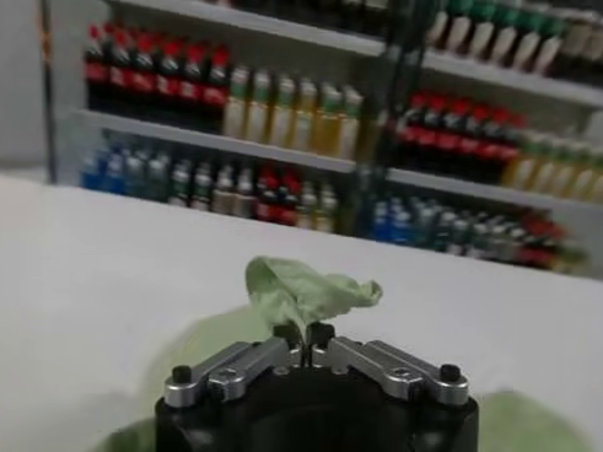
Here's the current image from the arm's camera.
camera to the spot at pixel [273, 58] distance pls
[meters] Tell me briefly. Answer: About 1.49 meters from the camera.
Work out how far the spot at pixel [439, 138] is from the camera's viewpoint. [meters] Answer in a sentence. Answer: The depth is 1.36 meters.
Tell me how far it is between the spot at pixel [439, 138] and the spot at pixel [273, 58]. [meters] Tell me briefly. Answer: Best guess: 0.66 meters.
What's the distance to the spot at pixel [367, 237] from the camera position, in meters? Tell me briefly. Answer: About 1.41 meters from the camera.
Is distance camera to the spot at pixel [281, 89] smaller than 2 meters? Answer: Yes
